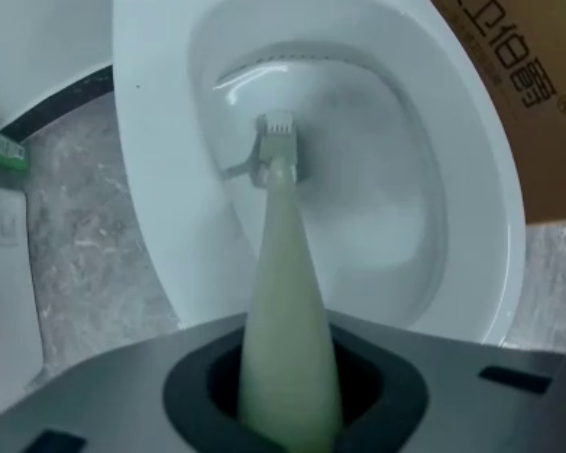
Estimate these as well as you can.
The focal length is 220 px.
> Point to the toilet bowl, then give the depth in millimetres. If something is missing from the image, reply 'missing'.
<151, 109>, 114 millimetres
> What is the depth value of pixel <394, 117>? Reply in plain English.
The distance between the lens and pixel <394, 117> is 280 millimetres.
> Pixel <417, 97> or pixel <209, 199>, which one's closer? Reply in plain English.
Weighing pixel <209, 199> against pixel <417, 97> for camera distance, the nearer is pixel <209, 199>.
